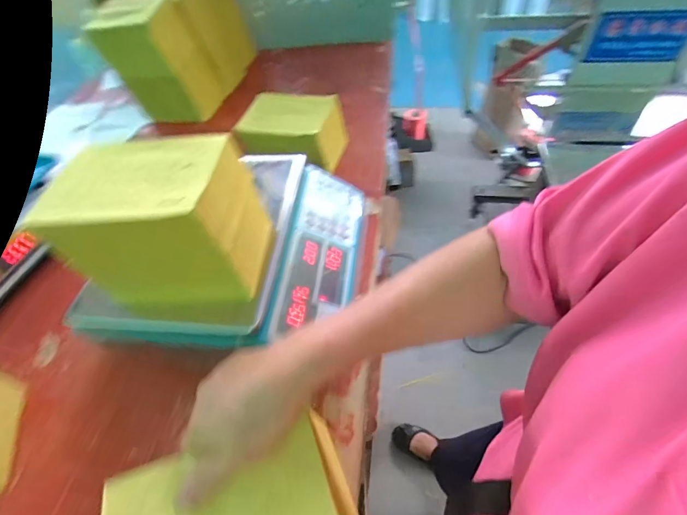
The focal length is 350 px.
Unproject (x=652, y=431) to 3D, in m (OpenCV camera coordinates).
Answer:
(0.143, 0.081, 0.162)

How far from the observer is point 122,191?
1.043 feet

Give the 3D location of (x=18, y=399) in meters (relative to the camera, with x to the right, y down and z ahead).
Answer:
(-0.405, 0.177, 0.435)

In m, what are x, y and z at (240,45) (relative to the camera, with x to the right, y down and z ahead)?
(-0.265, -0.545, 0.897)

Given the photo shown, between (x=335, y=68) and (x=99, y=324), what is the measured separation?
2.700 feet

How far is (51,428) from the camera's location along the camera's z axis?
41.7 cm

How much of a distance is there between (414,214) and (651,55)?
103.2 cm

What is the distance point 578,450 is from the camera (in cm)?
19.8

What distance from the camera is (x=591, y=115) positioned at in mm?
1083

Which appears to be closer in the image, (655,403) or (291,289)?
(655,403)

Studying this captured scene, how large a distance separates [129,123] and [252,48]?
370 millimetres

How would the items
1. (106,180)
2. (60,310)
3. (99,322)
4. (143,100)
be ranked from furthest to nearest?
(143,100)
(60,310)
(99,322)
(106,180)

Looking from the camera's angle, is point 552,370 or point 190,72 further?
point 190,72

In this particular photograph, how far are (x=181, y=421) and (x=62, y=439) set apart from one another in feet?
0.476

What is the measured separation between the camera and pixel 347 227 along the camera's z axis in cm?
51.2

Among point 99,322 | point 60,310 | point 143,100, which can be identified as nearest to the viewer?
point 99,322

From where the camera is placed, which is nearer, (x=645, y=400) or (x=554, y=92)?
(x=645, y=400)

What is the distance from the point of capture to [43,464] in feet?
1.297

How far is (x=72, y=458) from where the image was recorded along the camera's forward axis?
1.296 ft

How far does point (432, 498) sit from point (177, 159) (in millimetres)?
1179

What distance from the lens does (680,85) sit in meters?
1.020

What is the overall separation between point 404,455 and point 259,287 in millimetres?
985

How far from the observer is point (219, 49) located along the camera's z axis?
83.5 centimetres
